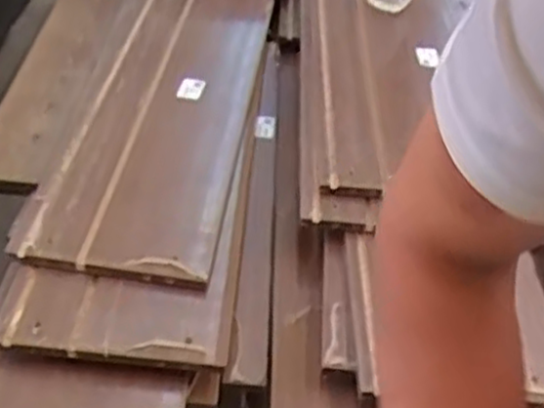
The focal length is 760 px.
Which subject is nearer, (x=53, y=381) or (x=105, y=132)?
(x=53, y=381)

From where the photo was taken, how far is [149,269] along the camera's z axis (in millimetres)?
1030

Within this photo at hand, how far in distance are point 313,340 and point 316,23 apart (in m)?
0.831

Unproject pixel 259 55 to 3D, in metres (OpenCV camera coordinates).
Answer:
(-0.026, -0.310, 1.579)

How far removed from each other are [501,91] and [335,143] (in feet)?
3.175

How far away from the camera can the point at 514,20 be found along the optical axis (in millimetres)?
310

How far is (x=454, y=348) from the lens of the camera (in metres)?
0.442

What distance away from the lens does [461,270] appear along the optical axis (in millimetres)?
440

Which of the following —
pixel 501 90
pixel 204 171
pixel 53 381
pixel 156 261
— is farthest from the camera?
pixel 204 171

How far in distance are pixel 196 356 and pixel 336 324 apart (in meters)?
0.200

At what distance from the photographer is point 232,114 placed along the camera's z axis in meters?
1.435

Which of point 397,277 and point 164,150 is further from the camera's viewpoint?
point 164,150

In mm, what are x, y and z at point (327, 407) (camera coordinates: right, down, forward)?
(71, 258, 980)

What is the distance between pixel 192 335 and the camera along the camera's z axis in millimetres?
973

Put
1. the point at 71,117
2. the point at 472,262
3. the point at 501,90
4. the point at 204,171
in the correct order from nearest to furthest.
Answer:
the point at 501,90 < the point at 472,262 < the point at 204,171 < the point at 71,117

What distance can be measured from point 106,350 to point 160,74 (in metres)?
0.704

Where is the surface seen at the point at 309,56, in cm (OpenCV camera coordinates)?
(7.8, -30.9, 158.4)

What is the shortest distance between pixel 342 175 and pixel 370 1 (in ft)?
1.917

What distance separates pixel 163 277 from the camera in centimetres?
102.9

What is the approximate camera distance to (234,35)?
5.319 feet

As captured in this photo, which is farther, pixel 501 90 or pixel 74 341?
pixel 74 341

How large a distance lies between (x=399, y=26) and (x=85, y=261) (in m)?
0.968

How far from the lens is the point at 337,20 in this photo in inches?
64.87
